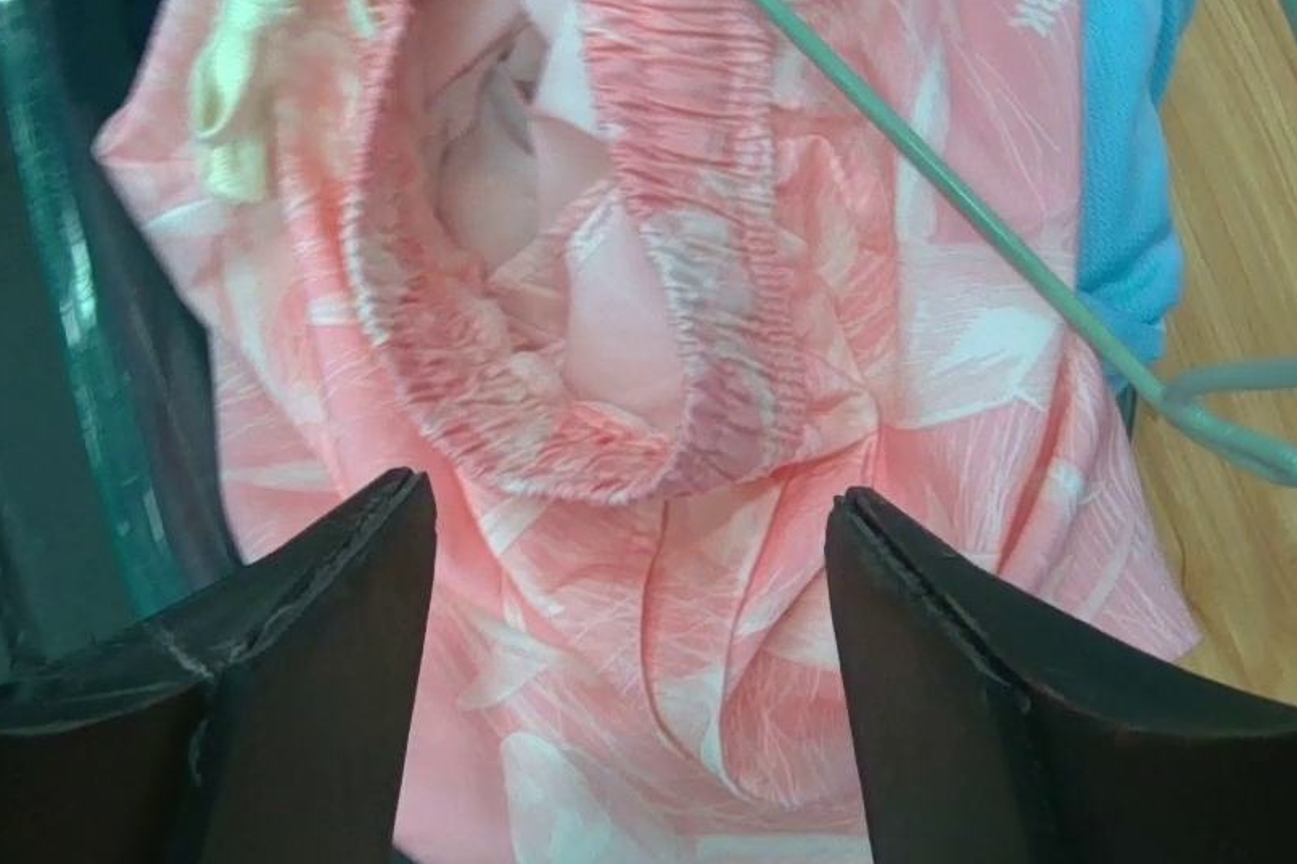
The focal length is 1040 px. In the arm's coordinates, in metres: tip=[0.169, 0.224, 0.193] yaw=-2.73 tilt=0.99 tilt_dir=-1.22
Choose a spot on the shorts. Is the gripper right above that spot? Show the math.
Shorts: pixel (686, 629)
Going straight down, the gripper lands at: (610, 500)
Error right in the picture ≈ 0.013 m
Error up in the picture ≈ -0.024 m
Picture right, in the arm's axes = (cos(yaw), sin(yaw)) = (cos(-2.73), sin(-2.73)) = (-0.916, -0.400)
Picture up, in the arm's axes = (-sin(yaw), cos(yaw)) = (0.400, -0.916)
Move = error right · picture right + error up · picture up = 0.013 · (-0.916, -0.400) + (-0.024) · (0.400, -0.916) = (-0.022, 0.017) m
New position = tip + move = (0.169, 0.224) + (-0.022, 0.017) = (0.147, 0.241) m
Distance to move = √((-0.022)² + 0.017²) = 0.028 m
Lined up (within 0.02 m)? 0.028 ≥ 0.02, so no
